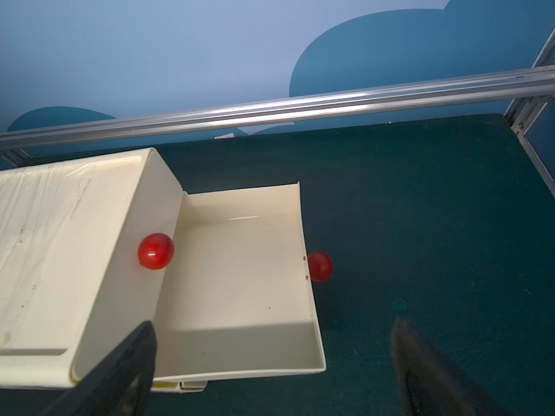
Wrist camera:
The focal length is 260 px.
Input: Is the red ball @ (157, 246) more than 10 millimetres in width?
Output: yes
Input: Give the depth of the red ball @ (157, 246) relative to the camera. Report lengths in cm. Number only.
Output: 24.5
